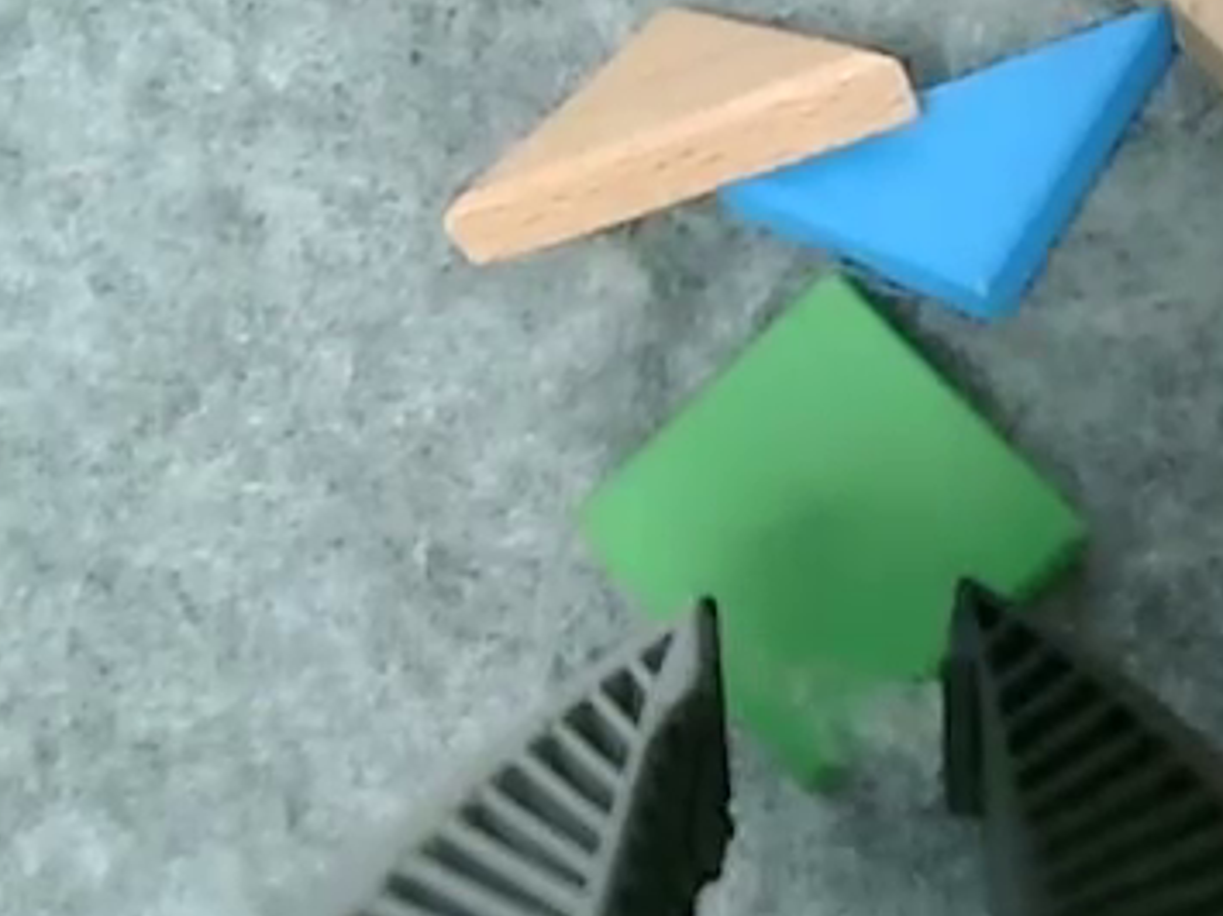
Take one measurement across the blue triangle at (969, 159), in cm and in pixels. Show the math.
Actual span ≈ 2.0 cm
Edges: (934, 86), (1030, 284)
Span in the image = sqrt((1030 - 934)^2 + (284 - 86)^2) = 220 px
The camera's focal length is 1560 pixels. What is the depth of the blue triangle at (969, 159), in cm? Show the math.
Depth = focal length * actual span / span in the image = 1560 * 2.0 / 220 = 14.2 cm
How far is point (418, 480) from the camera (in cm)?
15.3
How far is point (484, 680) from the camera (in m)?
0.148
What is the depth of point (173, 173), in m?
0.163
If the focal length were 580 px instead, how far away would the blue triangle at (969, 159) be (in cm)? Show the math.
Depth = focal length * actual span / span in the image = 580 * 2.0 / 220 = 5.3 cm
